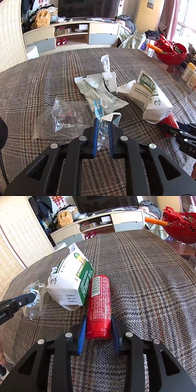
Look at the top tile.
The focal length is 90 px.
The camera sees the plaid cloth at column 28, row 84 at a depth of 21.4 centimetres.
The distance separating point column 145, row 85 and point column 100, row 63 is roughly 19.0 centimetres.
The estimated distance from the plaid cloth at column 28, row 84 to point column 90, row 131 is 24.4 centimetres.
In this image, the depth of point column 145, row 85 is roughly 14.7 centimetres.
